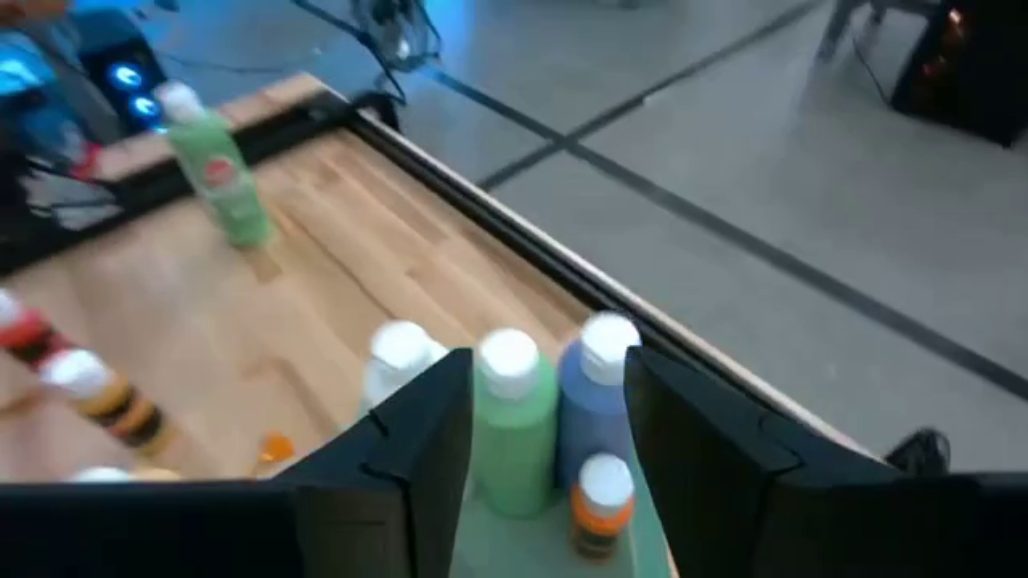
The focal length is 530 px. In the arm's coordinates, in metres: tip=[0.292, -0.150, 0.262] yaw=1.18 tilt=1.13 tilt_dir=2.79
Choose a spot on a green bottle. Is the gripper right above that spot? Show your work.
Green bottle: at (511, 421)
Going straight down, the gripper lands: below the image
Error right in the image: about -0.024 m
Error up in the image: about 0.068 m
Image right, in the arm's axes = (cos(yaw), sin(yaw)) = (cos(1.18), sin(1.18)) = (0.381, 0.925)
Image up, in the arm's axes = (-sin(yaw), cos(yaw)) = (-0.925, 0.381)
Move = error right * image right + error up * image up = -0.024 * (0.381, 0.925) + 0.068 * (-0.925, 0.381) = (-0.072, 0.004) m
New position = tip + move = (0.292, -0.150) + (-0.072, 0.004) = (0.220, -0.146) m
Length of the move = sqrt((-0.072)^2 + 0.004^2) = 0.072 m
Lined up (within 0.02 m)? 0.072 >= 0.02, so no
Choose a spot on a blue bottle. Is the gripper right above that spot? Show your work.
Blue bottle: at (598, 403)
Going straight down, the gripper lands: below the image
Error right in the image: about 0.019 m
Error up in the image: about 0.076 m
Image right, in the arm's axes = (cos(yaw), sin(yaw)) = (cos(1.18), sin(1.18)) = (0.381, 0.925)
Image up, in the arm's axes = (-sin(yaw), cos(yaw)) = (-0.925, 0.381)
Move = error right * image right + error up * image up = 0.019 * (0.381, 0.925) + 0.076 * (-0.925, 0.381) = (-0.063, 0.047) m
New position = tip + move = (0.292, -0.150) + (-0.063, 0.047) = (0.229, -0.103) m
Length of the move = sqrt((-0.063)^2 + 0.047^2) = 0.079 m
Lined up (within 0.02 m)? 0.079 >= 0.02, so no
